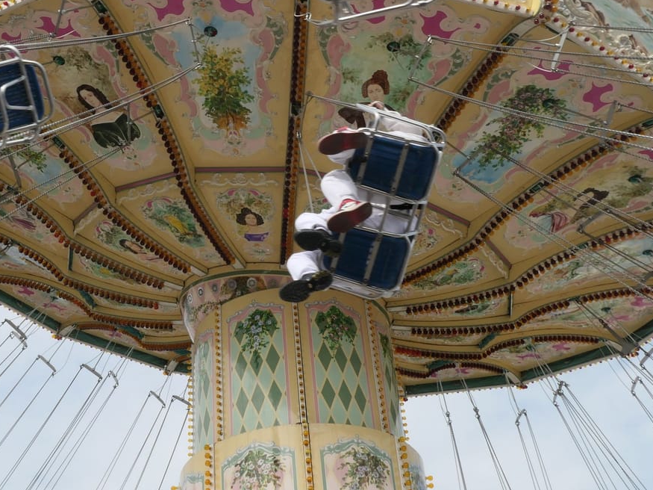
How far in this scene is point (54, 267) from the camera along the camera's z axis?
1375 centimetres

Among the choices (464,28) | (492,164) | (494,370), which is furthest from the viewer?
(494,370)

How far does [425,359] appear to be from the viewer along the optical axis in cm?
1592

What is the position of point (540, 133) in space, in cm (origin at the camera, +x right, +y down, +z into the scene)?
(202, -106, 1160)

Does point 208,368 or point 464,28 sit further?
point 208,368

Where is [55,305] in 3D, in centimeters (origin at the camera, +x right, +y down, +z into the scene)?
(-335, 76, 1485)

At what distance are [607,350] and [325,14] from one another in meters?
7.35

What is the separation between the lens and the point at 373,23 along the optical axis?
10459mm

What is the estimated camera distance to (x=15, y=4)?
1001 centimetres

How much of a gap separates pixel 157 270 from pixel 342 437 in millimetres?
2998

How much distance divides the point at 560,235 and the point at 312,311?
2.78m

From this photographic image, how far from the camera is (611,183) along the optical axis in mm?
12288

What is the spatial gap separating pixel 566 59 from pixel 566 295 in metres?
4.62

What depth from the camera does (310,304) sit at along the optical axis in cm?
1334

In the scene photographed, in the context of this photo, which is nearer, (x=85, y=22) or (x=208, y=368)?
(x=85, y=22)

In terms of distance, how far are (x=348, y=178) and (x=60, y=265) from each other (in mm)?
6146

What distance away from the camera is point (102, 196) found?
490 inches

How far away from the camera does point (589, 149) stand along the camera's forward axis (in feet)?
38.9

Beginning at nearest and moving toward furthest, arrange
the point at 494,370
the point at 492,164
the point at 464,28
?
the point at 464,28 < the point at 492,164 < the point at 494,370

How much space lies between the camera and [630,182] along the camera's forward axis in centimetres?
1229

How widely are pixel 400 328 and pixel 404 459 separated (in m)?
2.36

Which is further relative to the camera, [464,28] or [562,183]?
[562,183]

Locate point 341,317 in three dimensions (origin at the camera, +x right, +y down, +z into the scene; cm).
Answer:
(16, 79, 1340)
